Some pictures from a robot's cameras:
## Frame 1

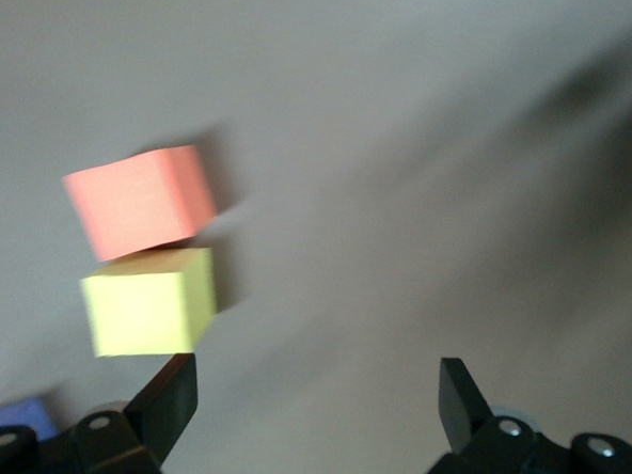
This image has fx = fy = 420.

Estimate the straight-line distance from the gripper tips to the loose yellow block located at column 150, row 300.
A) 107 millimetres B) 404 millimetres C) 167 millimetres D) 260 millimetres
C) 167 millimetres
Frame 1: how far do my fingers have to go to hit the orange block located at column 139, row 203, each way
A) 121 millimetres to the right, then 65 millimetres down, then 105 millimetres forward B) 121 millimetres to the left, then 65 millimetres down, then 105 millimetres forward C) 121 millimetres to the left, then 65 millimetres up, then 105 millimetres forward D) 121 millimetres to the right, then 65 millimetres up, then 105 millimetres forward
C) 121 millimetres to the left, then 65 millimetres up, then 105 millimetres forward
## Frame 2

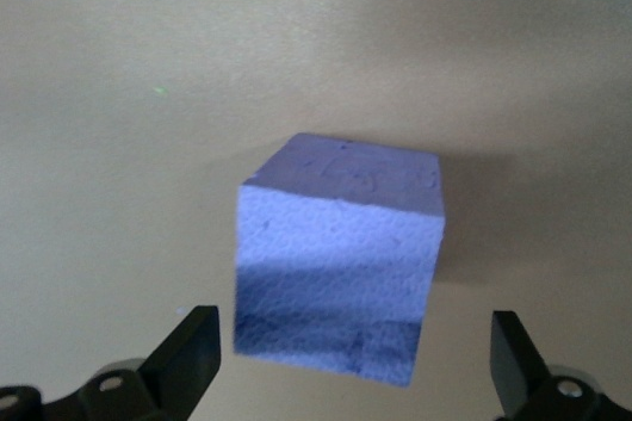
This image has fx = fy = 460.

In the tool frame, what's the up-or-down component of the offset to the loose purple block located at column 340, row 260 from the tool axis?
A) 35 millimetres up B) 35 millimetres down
A) 35 millimetres up
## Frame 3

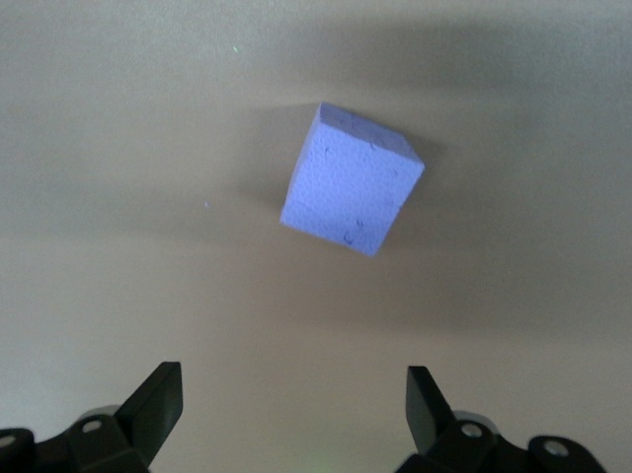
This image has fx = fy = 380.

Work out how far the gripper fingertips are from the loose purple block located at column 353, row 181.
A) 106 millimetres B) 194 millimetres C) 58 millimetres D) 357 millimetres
A) 106 millimetres
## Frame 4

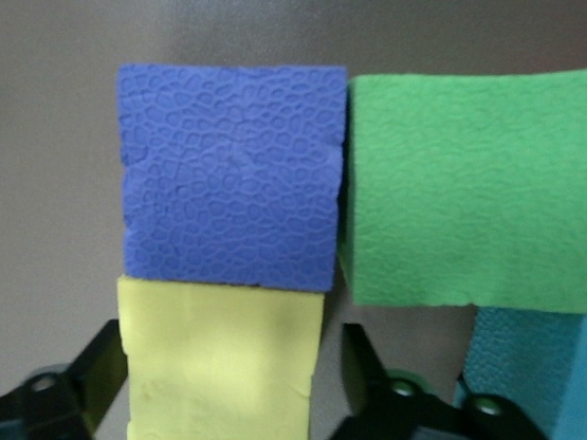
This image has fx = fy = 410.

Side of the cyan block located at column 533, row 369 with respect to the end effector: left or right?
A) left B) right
B) right
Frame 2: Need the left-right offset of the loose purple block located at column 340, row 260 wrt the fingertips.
3 millimetres to the left.
